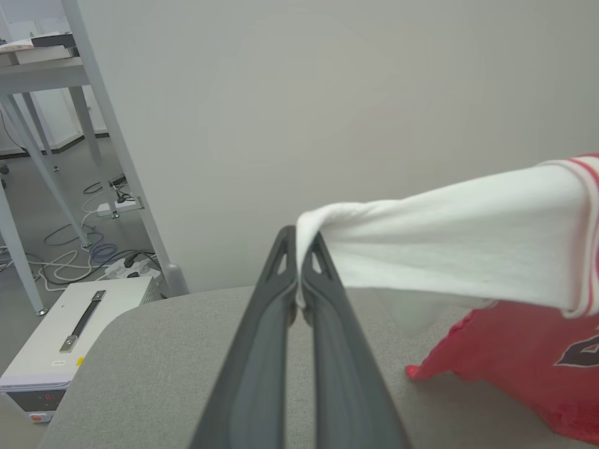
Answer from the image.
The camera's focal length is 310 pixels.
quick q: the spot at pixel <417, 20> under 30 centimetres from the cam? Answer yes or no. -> No.
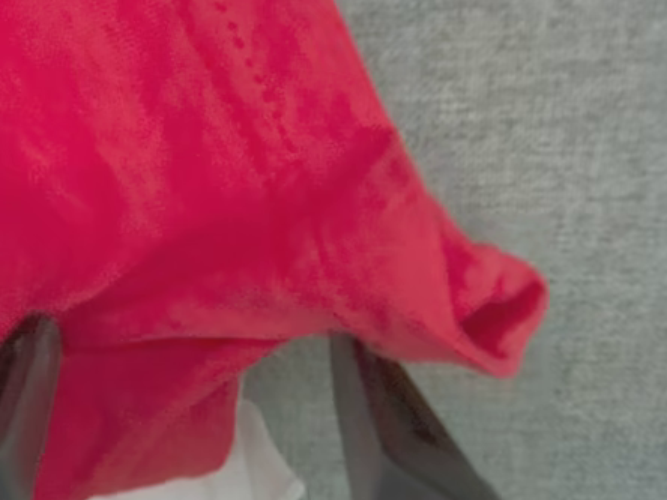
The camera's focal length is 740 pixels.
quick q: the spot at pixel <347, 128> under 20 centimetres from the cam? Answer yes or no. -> Yes.
